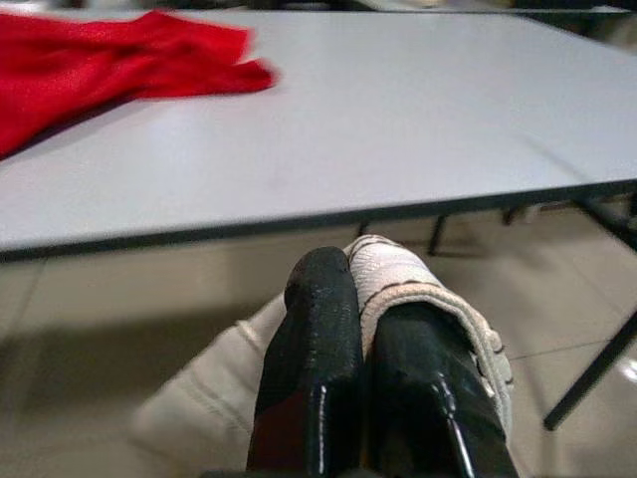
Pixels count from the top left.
Prompt: Tell me the distance from the camera to point (128,222). (in cm) Reply in plain English.
Response: In this image, the depth of point (128,222) is roughly 29.3 centimetres.

Prompt: Give me the depth of point (381,256). (in cm) Reply in plain English.
Response: The estimated depth of point (381,256) from the camera is 9.1 centimetres.

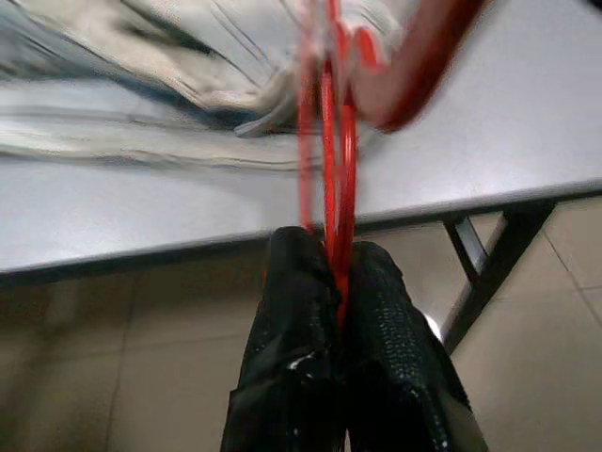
Prompt: Tell me the distance from the camera to point (251,81). (in cm) Reply in plain English.
Response: In this image, the depth of point (251,81) is roughly 23.4 centimetres.

Prompt: Give me the depth of point (118,120). (in cm) Reply in plain English.
Response: The estimated depth of point (118,120) from the camera is 25.8 centimetres.

